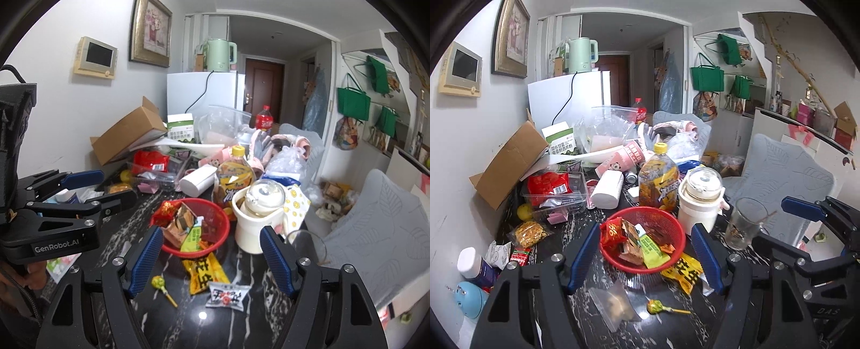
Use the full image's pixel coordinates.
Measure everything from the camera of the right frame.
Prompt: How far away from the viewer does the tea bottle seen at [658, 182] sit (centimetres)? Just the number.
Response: 37.0

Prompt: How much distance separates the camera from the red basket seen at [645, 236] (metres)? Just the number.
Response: 0.373

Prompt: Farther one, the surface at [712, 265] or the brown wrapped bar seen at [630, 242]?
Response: brown wrapped bar seen at [630, 242]

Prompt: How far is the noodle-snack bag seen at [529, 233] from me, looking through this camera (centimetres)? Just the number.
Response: 34.4

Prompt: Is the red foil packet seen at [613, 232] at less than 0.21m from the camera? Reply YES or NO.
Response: NO

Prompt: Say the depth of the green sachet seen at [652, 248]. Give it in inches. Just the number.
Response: 13.5

